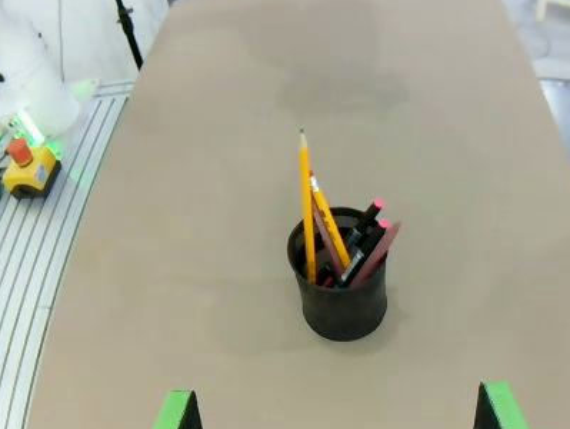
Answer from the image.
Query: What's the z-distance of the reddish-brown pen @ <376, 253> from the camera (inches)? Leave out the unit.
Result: 15.7
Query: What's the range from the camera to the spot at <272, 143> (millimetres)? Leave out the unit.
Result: 650
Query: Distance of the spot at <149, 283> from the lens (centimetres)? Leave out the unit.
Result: 54.6
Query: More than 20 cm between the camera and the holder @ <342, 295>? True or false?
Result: true
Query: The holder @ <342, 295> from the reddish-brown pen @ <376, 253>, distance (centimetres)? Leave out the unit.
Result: 4.3
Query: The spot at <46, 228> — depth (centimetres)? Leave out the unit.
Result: 80.8
